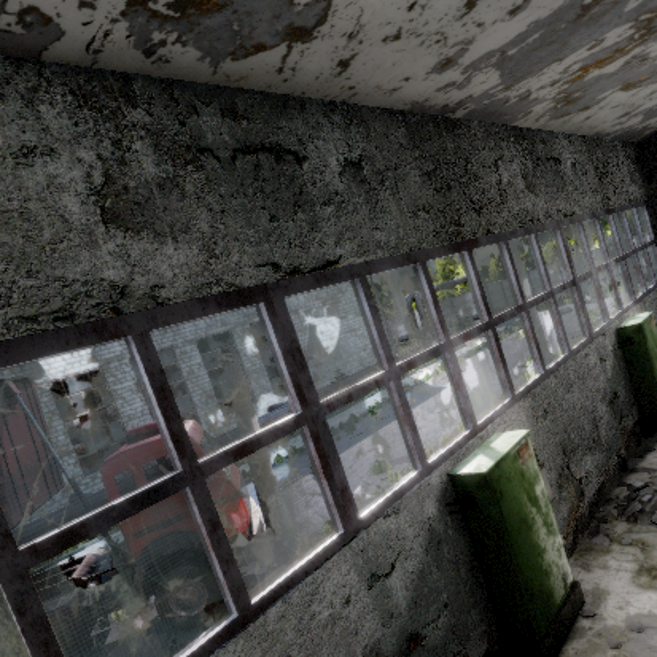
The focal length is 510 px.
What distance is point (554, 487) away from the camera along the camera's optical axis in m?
7.76

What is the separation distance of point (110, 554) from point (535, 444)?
29.6 ft

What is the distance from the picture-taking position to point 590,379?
989 cm

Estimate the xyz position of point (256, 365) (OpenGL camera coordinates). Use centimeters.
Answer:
(-490, -264, -3419)

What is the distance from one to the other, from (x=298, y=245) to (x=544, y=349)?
66.0 feet

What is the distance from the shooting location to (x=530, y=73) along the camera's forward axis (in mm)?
7543

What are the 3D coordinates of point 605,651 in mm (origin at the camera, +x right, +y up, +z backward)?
(3186, -3736, -5563)

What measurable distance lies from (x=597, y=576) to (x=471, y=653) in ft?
8.91

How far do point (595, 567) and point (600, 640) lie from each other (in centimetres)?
161

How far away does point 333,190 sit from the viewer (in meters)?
5.64

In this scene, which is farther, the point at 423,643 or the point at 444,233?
the point at 444,233

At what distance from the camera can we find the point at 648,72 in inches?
380

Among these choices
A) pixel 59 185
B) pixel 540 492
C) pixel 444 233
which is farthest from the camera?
pixel 444 233

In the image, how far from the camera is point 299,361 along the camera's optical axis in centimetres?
472

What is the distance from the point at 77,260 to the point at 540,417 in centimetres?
697

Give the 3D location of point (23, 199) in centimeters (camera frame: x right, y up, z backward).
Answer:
(-197, 81, -332)

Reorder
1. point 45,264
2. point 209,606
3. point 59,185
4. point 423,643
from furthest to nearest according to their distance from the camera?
point 209,606 → point 423,643 → point 59,185 → point 45,264

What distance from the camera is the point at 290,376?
4590 mm

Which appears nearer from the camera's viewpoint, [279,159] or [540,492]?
[279,159]

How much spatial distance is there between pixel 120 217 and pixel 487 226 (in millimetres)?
5913

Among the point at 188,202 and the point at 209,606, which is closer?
the point at 188,202

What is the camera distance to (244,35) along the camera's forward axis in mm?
4294

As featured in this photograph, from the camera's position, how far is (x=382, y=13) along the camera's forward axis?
4.74 m
